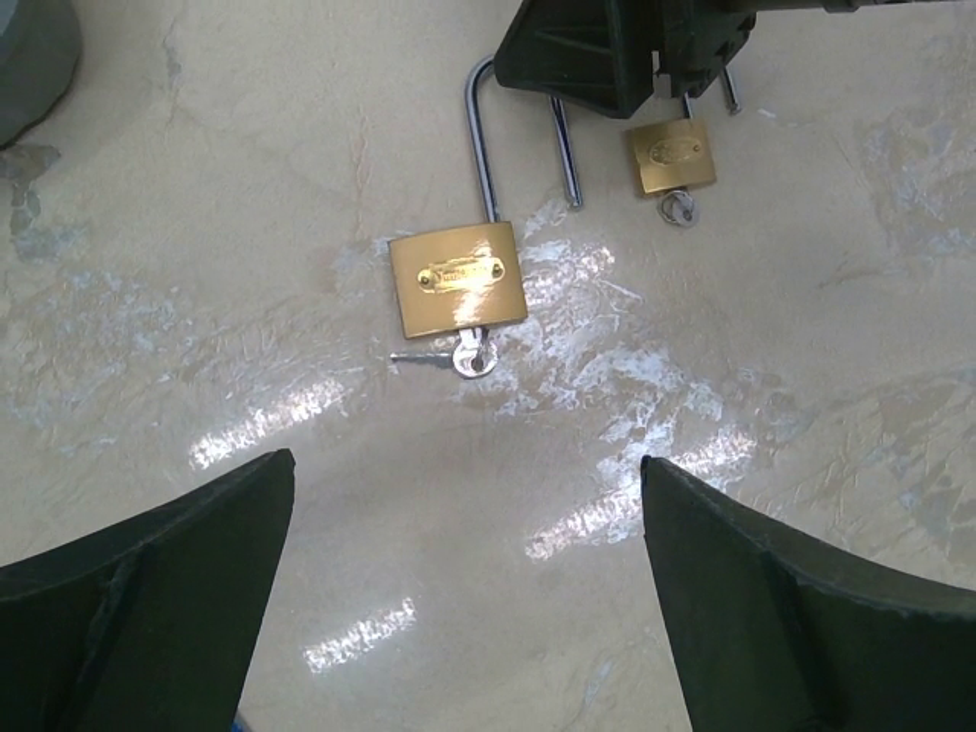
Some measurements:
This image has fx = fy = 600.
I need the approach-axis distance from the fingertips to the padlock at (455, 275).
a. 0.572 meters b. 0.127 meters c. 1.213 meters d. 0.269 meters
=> b.
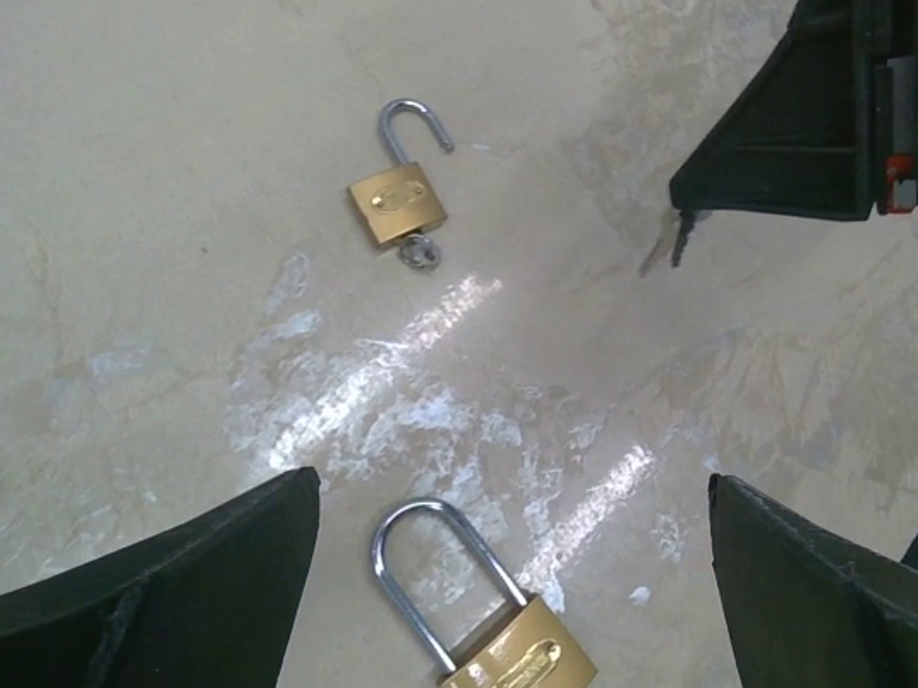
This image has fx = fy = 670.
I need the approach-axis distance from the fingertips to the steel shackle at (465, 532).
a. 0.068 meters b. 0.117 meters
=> a.
